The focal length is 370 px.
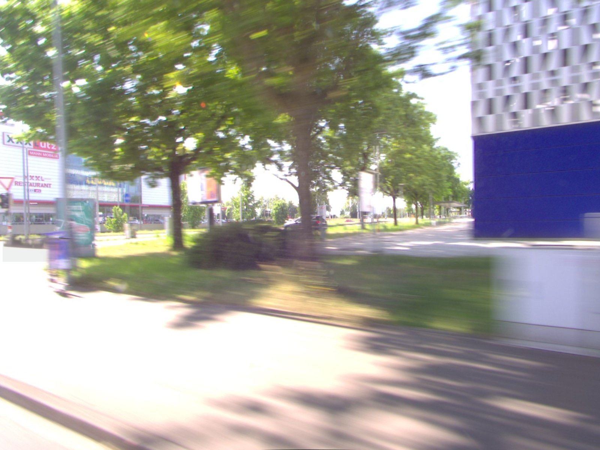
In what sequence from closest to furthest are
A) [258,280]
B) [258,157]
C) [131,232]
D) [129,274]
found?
[258,280] → [129,274] → [258,157] → [131,232]

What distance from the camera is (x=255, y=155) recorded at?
19811mm

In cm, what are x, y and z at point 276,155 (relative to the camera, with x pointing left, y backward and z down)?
(140, -2223, -403)

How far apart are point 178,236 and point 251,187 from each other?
554 centimetres

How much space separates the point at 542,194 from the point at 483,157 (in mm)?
2978

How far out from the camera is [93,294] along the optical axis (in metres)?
7.71

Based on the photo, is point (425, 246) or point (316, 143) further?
point (425, 246)

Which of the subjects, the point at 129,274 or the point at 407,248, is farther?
the point at 407,248

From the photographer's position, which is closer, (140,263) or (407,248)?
(140,263)

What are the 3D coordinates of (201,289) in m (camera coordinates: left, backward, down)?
(1.98, -7.38, 1.25)

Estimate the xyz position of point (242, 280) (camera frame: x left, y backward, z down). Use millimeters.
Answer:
(1314, -8432, 1230)

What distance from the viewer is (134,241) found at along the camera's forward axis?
23.0 meters

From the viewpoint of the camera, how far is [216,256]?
10445mm

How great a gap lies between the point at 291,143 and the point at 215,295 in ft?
9.90

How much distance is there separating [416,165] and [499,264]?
34.9 meters

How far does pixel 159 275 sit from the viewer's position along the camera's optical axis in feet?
30.3

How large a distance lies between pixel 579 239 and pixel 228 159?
18301 millimetres

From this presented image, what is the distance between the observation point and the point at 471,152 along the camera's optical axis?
17.6m

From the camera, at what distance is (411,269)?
9.11m

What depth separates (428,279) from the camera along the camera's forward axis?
7.65 meters

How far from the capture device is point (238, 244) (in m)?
10.4

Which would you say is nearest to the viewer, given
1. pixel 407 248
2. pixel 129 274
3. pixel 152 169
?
pixel 129 274

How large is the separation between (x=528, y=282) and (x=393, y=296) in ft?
7.38
